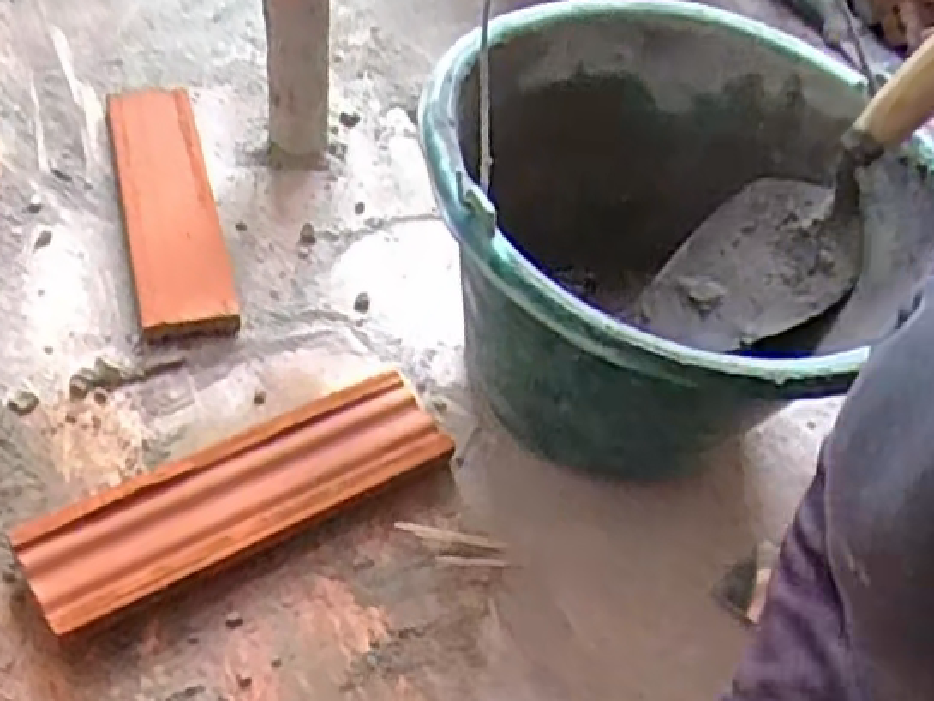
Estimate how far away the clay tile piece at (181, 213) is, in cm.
68.0
